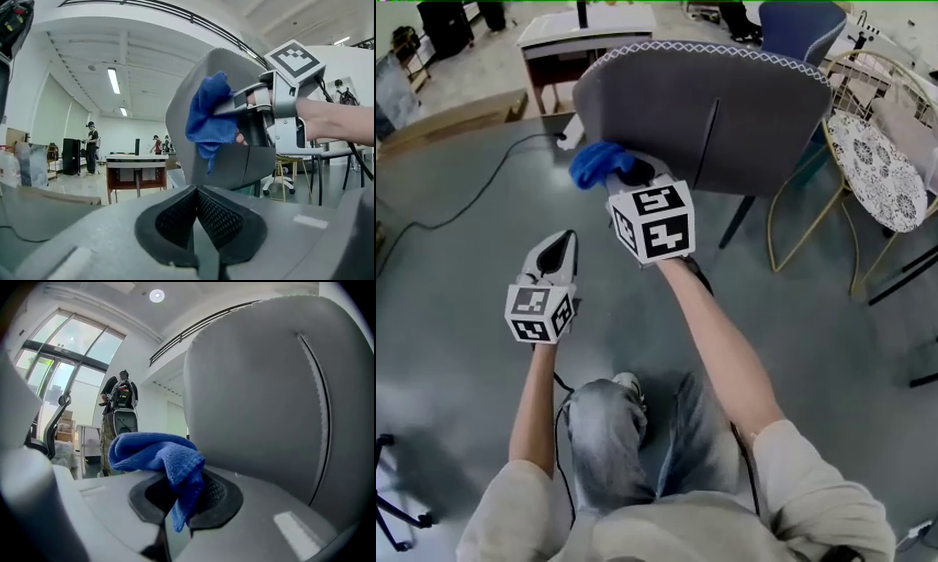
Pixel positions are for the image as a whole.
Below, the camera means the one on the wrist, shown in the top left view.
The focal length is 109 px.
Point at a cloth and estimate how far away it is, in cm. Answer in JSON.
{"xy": [209, 116], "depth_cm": 19.5}
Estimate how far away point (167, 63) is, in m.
2.369
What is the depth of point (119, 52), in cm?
178.9
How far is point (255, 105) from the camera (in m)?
0.148
